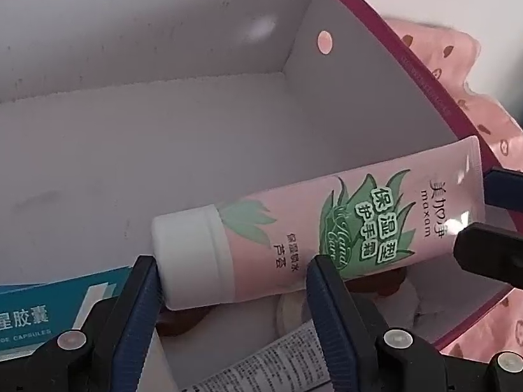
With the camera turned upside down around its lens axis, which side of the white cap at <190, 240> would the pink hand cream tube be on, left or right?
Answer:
Left.
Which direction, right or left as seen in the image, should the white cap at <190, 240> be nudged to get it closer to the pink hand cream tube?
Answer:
Right.
